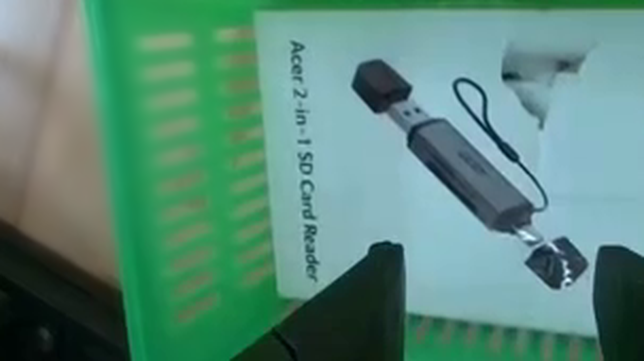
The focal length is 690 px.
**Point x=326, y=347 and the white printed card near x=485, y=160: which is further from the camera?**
white printed card near x=485, y=160

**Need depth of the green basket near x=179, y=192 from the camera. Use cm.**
17.7

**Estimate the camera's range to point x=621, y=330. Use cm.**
8.8

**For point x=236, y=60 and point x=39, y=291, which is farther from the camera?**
point x=39, y=291

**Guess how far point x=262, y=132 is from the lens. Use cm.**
19.4

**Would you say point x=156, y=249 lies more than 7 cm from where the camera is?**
Yes.

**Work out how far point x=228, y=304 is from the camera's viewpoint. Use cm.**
19.4

